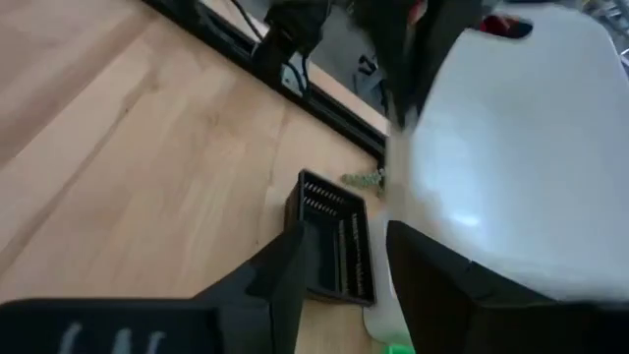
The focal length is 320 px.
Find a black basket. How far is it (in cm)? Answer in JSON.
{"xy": [334, 247], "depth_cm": 43.5}
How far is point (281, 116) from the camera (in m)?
0.52
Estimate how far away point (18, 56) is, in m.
0.30
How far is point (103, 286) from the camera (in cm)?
25.2
